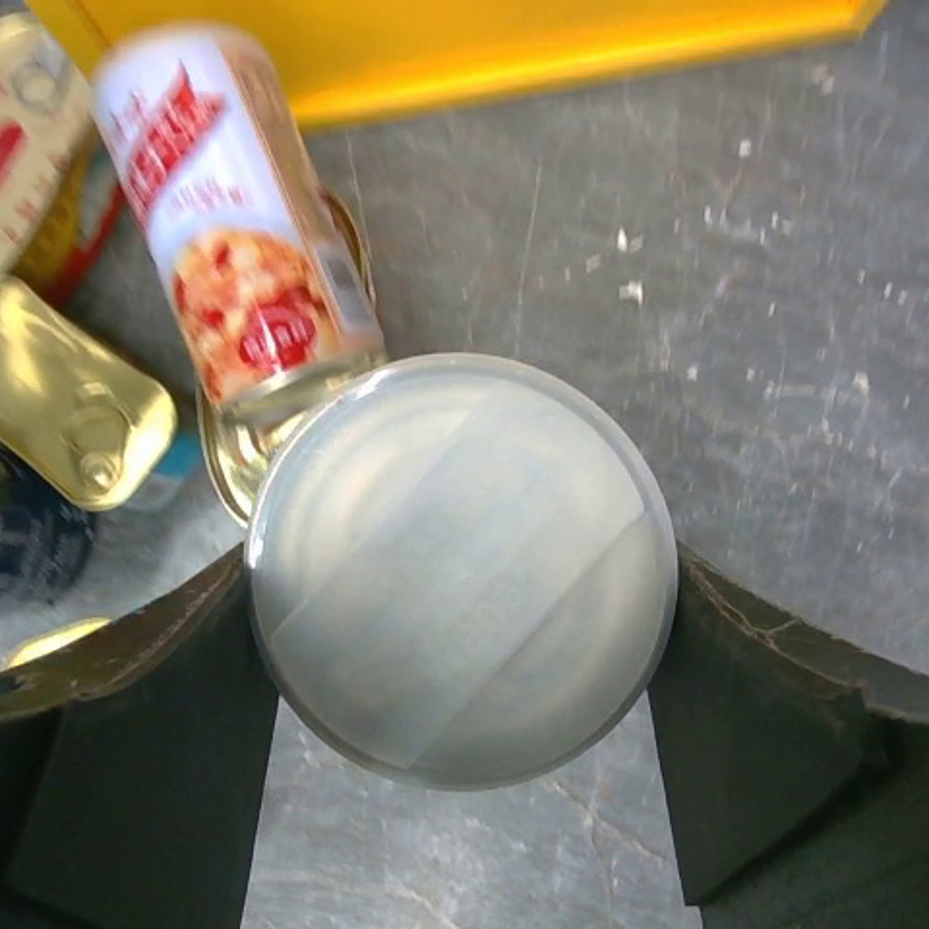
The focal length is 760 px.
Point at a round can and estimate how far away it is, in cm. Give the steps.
Position in the image: (264, 289)
Edges: (152, 251), (318, 182)
Span in pixels = sqrt((318 - 152)**2 + (251 - 182)**2) = 180 px
Real span ~ 6.0 cm
Depth = focal length * real span / span in pixels = 760 * 6.0 / 180 = 25.3 cm
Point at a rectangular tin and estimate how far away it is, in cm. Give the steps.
Position in the image: (91, 420)
Edges: (9, 445), (92, 338)
Span in pixels = sqrt((92 - 9)**2 + (445 - 338)**2) = 135 px
Real span ~ 5.2 cm
Depth = focal length * real span / span in pixels = 760 * 5.2 / 135 = 29.3 cm
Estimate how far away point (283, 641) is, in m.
0.115
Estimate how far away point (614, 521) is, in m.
0.113
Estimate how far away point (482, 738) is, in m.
0.114
